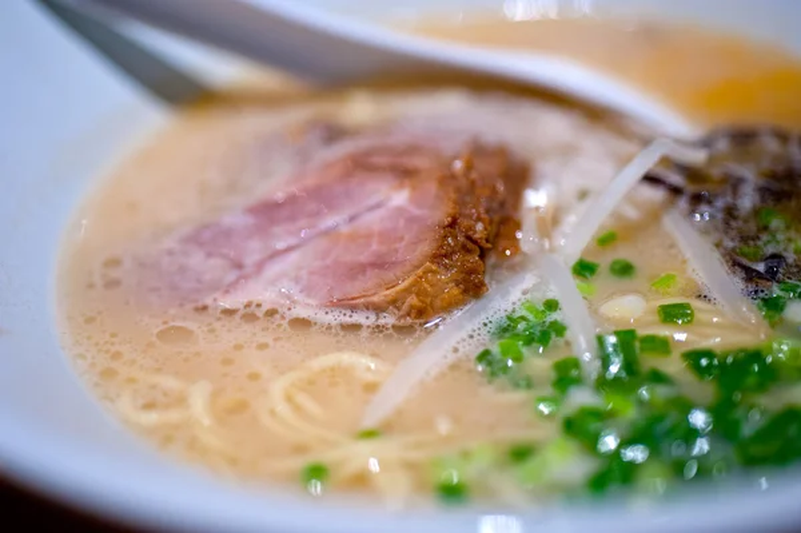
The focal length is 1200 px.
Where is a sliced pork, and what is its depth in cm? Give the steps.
Position in the image: (359, 233)
Endpoints: (148, 278), (517, 198)
Size in the image = sqrt((517 - 148)^2 + (278 - 198)^2) = 378 px
True size: about 7.3 cm
Depth = focal length * true size / size in the image = 1200 * 7.3 / 378 = 23.2 cm
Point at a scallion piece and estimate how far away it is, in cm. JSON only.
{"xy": [618, 356], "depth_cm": 20.1}
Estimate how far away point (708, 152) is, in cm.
25.3
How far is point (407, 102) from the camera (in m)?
0.29
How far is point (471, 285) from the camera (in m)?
0.22
